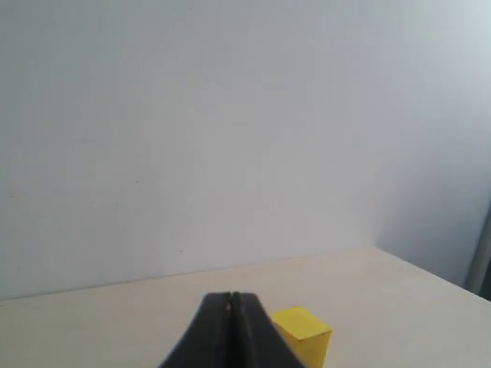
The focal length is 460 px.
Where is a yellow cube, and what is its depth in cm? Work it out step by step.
Pixel: (304, 336)
Edge pixels: (286, 308), (326, 357)
Apparent size = sqrt((326 - 286)**2 + (357 - 308)**2) = 63 px
Actual size ~ 7.2 cm
Depth = focal length * actual size / apparent size = 460 * 7.2 / 63 = 52.6 cm
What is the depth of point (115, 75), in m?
0.60
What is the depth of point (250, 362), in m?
0.08
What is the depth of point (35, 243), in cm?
61.8
